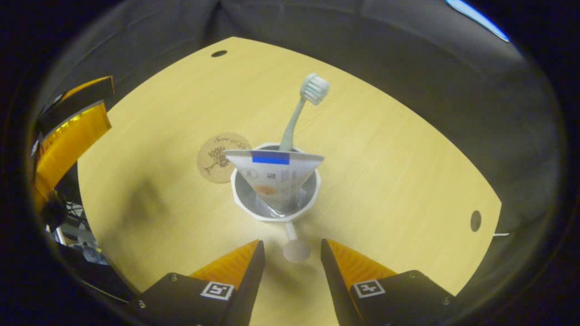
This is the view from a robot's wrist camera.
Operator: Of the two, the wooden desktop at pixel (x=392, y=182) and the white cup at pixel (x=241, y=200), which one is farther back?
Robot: Looks like the wooden desktop.
